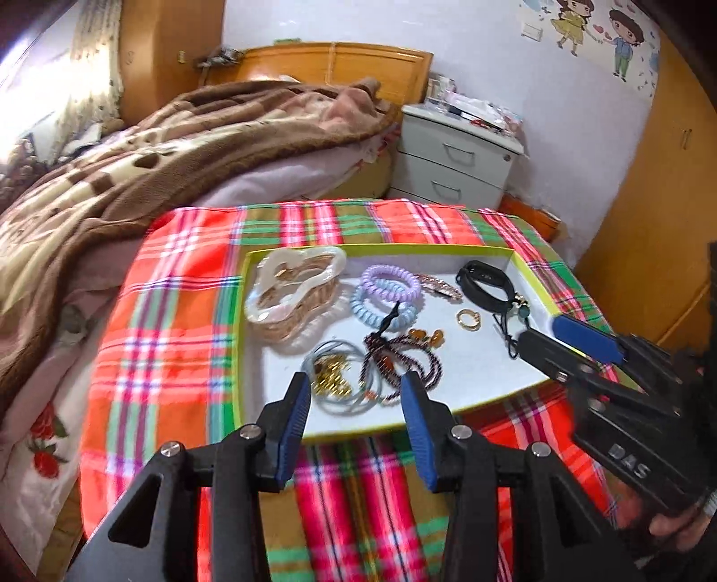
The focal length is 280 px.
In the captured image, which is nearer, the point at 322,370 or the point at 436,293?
the point at 322,370

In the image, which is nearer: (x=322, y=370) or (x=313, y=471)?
(x=313, y=471)

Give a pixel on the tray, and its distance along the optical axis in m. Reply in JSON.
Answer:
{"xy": [533, 280], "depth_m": 0.246}

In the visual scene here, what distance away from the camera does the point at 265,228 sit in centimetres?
27.8

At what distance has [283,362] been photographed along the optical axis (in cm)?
18.8

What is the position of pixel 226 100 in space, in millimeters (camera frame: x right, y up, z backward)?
(-556, 908, -853)

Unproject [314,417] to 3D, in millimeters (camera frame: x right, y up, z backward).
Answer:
(-25, -70, -165)

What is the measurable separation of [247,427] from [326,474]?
9.1 centimetres

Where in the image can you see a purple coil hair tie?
(392, 282)

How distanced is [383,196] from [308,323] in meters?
0.85

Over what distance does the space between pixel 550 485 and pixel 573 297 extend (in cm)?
34.1

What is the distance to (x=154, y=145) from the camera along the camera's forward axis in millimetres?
594

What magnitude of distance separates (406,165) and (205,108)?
871 millimetres

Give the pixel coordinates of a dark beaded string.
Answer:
(403, 358)

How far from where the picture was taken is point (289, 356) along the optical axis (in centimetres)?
19.1

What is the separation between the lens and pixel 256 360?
18.4 cm

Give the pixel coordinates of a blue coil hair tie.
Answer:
(378,309)

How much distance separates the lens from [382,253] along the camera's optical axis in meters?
0.24

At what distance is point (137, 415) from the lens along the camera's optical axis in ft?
0.46

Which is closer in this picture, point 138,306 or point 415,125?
point 138,306

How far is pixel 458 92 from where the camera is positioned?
906 millimetres
